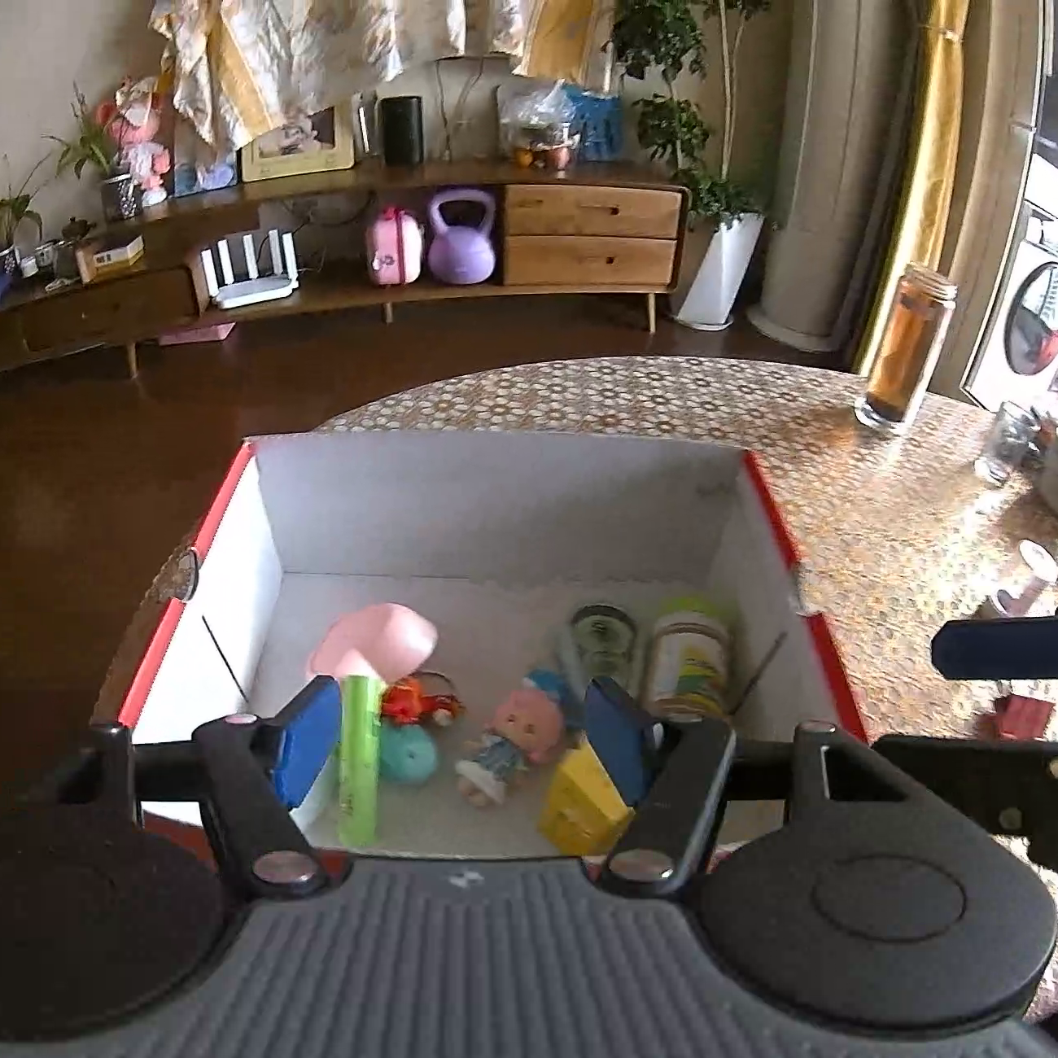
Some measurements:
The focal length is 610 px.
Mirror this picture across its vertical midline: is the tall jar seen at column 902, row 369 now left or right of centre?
left

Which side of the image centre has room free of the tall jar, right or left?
left

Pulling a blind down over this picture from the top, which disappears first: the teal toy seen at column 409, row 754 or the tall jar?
the tall jar

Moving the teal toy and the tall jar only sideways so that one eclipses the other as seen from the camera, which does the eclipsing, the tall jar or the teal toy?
the teal toy

